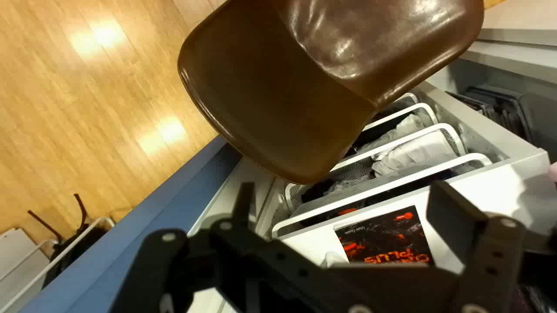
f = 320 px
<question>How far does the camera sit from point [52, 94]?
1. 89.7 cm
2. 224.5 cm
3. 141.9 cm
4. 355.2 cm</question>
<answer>3</answer>
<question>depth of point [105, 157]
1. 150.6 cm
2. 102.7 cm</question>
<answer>1</answer>
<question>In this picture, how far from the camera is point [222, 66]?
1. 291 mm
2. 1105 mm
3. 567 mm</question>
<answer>3</answer>
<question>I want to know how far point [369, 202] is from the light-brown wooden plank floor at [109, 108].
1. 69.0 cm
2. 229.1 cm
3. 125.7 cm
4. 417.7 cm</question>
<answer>3</answer>
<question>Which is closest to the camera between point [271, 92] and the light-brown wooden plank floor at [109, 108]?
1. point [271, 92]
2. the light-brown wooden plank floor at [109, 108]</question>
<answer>1</answer>
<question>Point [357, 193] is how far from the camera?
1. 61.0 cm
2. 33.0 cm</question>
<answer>1</answer>
